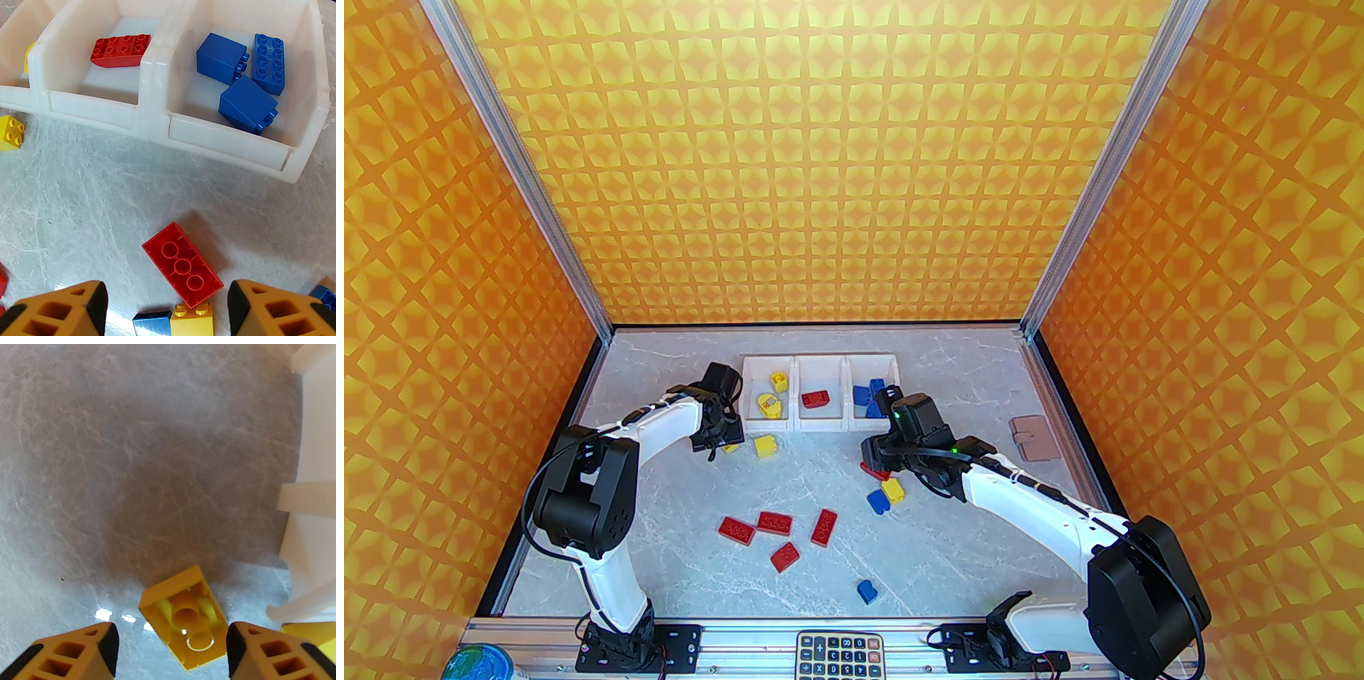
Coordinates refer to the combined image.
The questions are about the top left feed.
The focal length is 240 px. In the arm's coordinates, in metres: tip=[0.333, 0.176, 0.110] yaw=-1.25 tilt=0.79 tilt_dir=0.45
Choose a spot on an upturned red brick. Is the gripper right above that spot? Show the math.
Upturned red brick: pixel (183, 264)
Spot straight below the gripper: (178, 264)
Offset right in the picture ≈ 0.003 m
Offset up in the picture ≈ 0.000 m
Picture right, in the arm's axes = (cos(yaw), sin(yaw)) = (cos(-1.25), sin(-1.25)) = (0.315, -0.949)
Picture up, in the arm's axes = (-sin(yaw), cos(yaw)) = (0.949, 0.315)
Move = offset right × picture right + offset up × picture up = 0.003 × (0.315, -0.949) + 0.000 × (0.949, 0.315) = (0.001, -0.003) m
Target = tip + move = (0.333, 0.176) + (0.001, -0.003) = (0.334, 0.173) m
Distance to move = √(0.001² + (-0.003)²) = 0.003 m
Lined up (within 0.02 m)? 0.003 < 0.02, so yes
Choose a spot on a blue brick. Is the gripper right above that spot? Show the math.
Blue brick: pixel (152, 322)
Spot straight below the gripper: (178, 264)
Offset right in the picture ≈ -0.023 m
Offset up in the picture ≈ -0.053 m
Picture right, in the arm's axes = (cos(yaw), sin(yaw)) = (cos(-1.25), sin(-1.25)) = (0.315, -0.949)
Picture up, in the arm's axes = (-sin(yaw), cos(yaw)) = (0.949, 0.315)
Move = offset right × picture right + offset up × picture up = -0.023 × (0.315, -0.949) + (-0.053) × (0.949, 0.315) = (-0.058, 0.005) m
Target = tip + move = (0.333, 0.176) + (-0.058, 0.005) = (0.275, 0.181) m
Distance to move = √((-0.058)² + 0.005²) = 0.058 m
Lined up (within 0.02 m)? 0.058 ≥ 0.02, so no
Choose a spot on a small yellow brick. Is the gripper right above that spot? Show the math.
Small yellow brick: pixel (191, 318)
Spot straight below the gripper: (178, 264)
Offset right in the picture ≈ 0.010 m
Offset up in the picture ≈ -0.043 m
Picture right, in the arm's axes = (cos(yaw), sin(yaw)) = (cos(-1.25), sin(-1.25)) = (0.315, -0.949)
Picture up, in the arm's axes = (-sin(yaw), cos(yaw)) = (0.949, 0.315)
Move = offset right × picture right + offset up × picture up = 0.010 × (0.315, -0.949) + (-0.043) × (0.949, 0.315) = (-0.038, -0.023) m
Target = tip + move = (0.333, 0.176) + (-0.038, -0.023) = (0.295, 0.153) m
Distance to move = √((-0.038)² + (-0.023)²) = 0.044 m
Lined up (within 0.02 m)? 0.044 ≥ 0.02, so no
